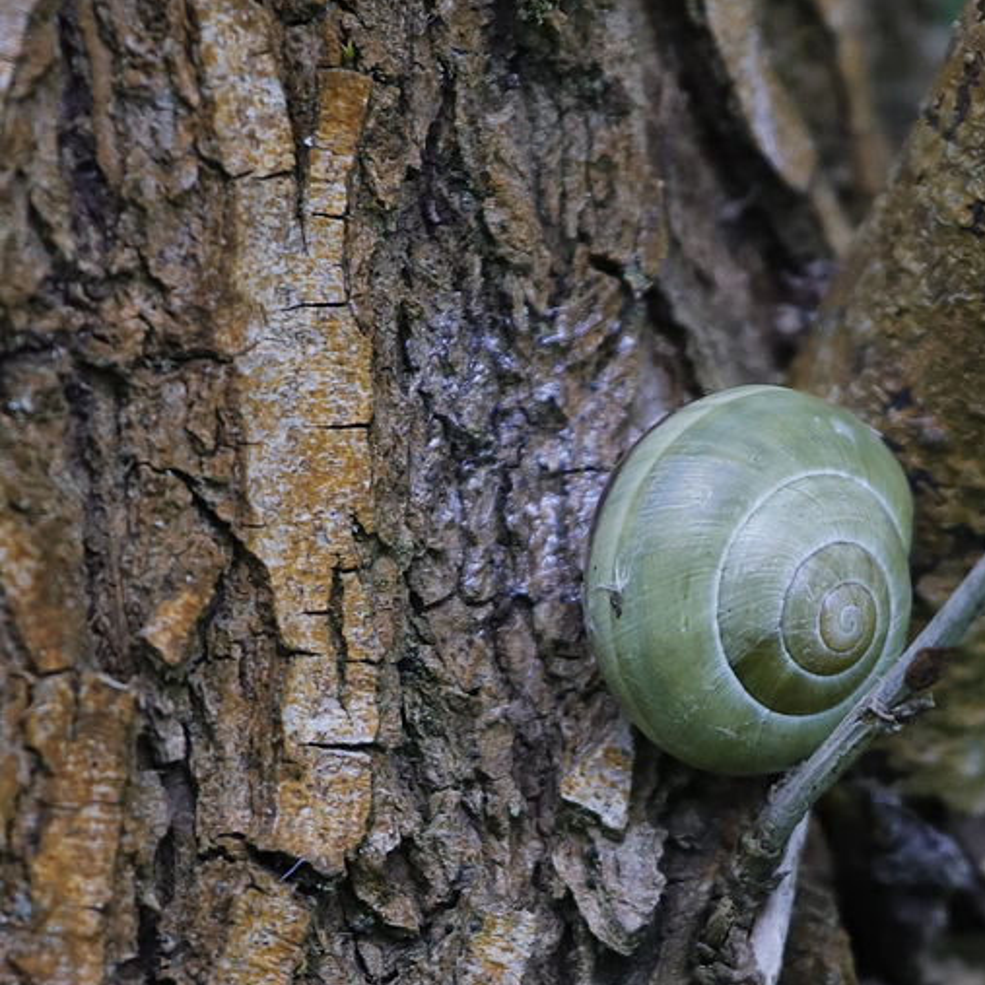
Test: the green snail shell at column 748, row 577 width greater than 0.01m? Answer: Yes.
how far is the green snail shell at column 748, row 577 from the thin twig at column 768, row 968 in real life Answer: 2.2cm.
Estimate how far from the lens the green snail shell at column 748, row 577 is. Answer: 9.7cm.
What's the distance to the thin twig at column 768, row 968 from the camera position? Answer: 9.9cm.
